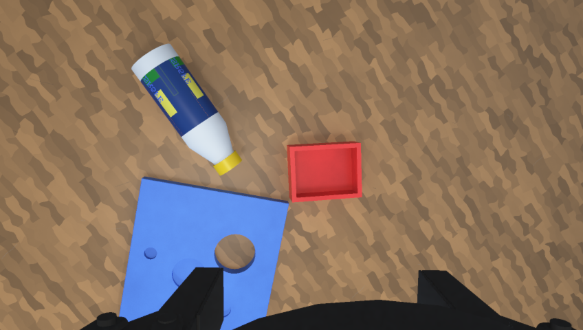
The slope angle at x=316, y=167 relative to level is 0°.
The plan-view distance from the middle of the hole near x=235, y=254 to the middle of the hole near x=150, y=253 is 95 mm.
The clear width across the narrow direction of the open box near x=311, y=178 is 53 mm.
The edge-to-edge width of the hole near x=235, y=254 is 48 mm.
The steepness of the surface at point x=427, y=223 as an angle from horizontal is 0°.
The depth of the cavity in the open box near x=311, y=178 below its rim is 23 mm.
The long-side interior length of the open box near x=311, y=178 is 71 mm.
